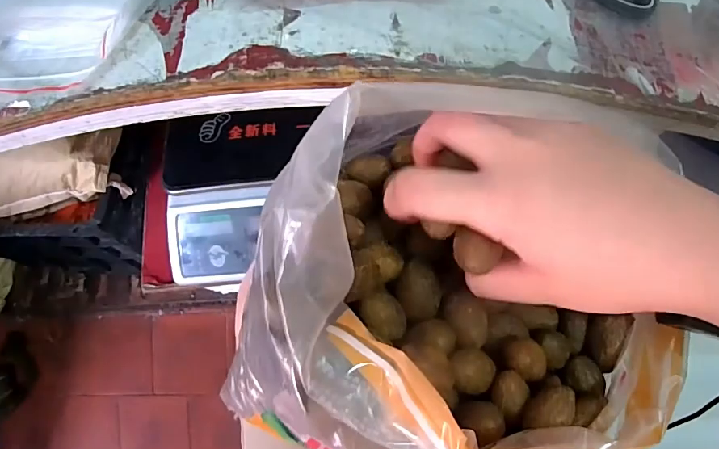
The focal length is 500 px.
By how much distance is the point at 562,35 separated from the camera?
0.250 m

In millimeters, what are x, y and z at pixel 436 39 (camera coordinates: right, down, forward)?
(36, -97, 242)

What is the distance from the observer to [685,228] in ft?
0.503

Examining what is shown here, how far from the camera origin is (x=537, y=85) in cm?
23.7

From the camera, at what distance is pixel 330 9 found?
0.246 meters

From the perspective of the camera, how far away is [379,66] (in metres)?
0.234

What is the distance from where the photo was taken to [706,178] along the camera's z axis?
2.076 feet

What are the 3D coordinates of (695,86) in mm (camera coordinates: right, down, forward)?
(199, -97, 247)

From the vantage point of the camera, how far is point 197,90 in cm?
23.2

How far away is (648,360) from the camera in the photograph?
210 mm

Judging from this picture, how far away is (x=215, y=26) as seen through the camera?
0.792 ft
